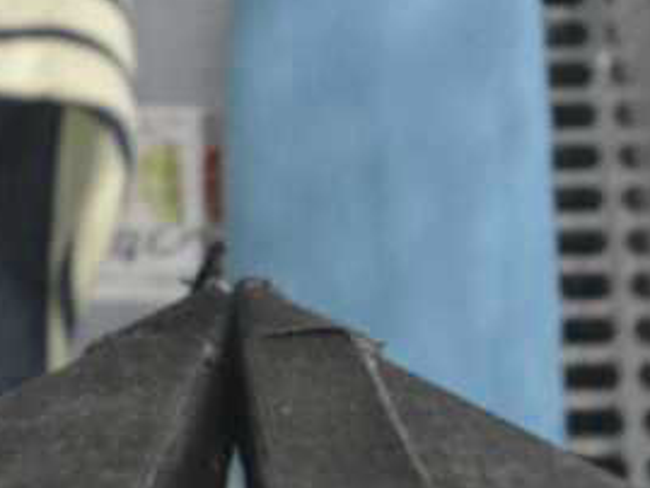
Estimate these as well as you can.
Input: Work out how far pixel (x=61, y=172) is from the camera's viewpoint. Give it in centimeters. Roughly is fine.
Output: 39 cm.
Input: Please report the distance between the lens and pixel (x=491, y=182). Give it in centimeters. Roughly is fine.
Output: 37 cm.
Input: What distance is pixel (x=298, y=30) from the camera at in centimeters? Roughly is fine.
Output: 39 cm.
Input: Tell me the distance between the camera and pixel (x=49, y=153). Give it in centimeters. Roughly is fine.
Output: 39 cm.
